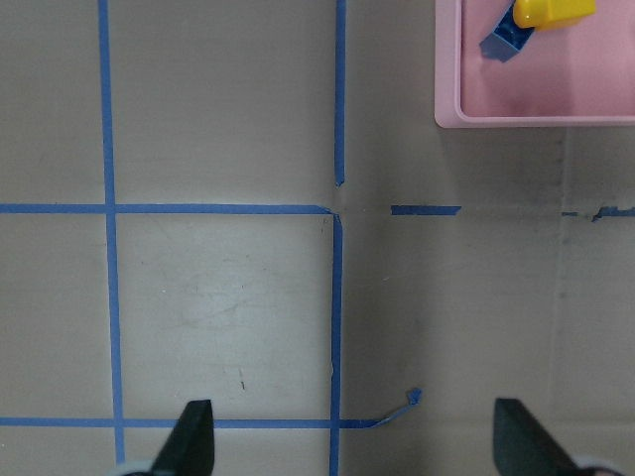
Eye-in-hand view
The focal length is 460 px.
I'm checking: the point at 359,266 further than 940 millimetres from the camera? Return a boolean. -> False
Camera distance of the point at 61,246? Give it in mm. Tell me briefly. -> From the viewpoint of this photo, the point at 61,246 is 488 millimetres away.
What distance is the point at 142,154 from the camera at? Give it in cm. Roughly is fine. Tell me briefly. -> The range from the camera to the point at 142,154 is 48 centimetres.
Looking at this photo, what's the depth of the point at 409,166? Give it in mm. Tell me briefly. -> The z-distance from the camera to the point at 409,166 is 481 millimetres.
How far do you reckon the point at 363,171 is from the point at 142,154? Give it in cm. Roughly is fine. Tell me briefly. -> Going straight from the point at 363,171 to the point at 142,154 covers 23 centimetres.
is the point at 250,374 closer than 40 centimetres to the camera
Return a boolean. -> False
